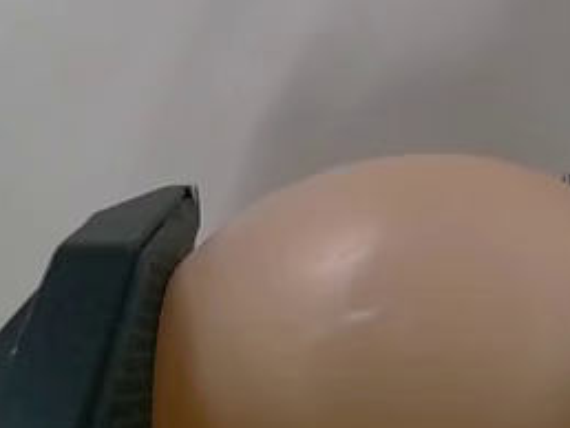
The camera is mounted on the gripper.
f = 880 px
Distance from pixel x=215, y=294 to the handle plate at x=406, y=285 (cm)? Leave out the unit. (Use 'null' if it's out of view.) null
how far away is pixel x=215, y=29 from the camera in this shot
Use cm. Leave out the unit. 13.8
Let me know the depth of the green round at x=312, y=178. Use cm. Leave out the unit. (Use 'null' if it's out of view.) null
For this image, determine the depth of the loose eggs at x=405, y=384. Use cm. Leave out the unit. (Use 'null' if it's out of view.) 6.8
